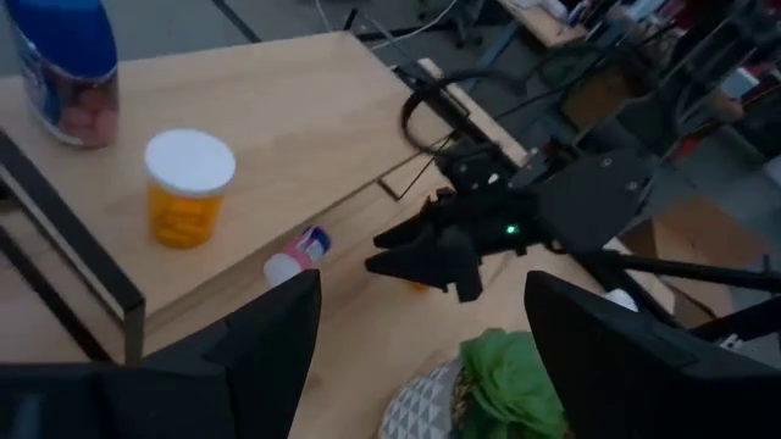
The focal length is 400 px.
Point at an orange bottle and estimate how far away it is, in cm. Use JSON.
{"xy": [184, 184], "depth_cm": 20.9}
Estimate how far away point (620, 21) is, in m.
1.969
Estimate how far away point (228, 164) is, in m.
0.229
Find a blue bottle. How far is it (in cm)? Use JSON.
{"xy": [67, 67], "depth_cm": 21.7}
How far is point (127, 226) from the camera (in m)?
0.246
